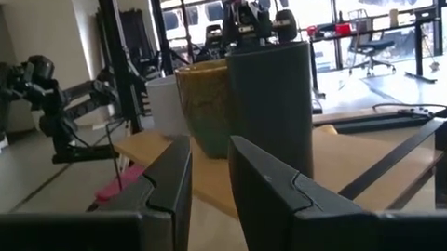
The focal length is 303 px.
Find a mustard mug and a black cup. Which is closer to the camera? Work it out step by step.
Mustard mug: pixel (204, 107), depth ≈ 34.3 cm
Black cup: pixel (270, 107), depth ≈ 26.0 cm
Compare the depths: 26.0 < 34.3
Answer: black cup
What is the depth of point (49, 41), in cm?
462.9
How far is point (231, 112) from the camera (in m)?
0.338
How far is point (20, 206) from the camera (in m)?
2.638
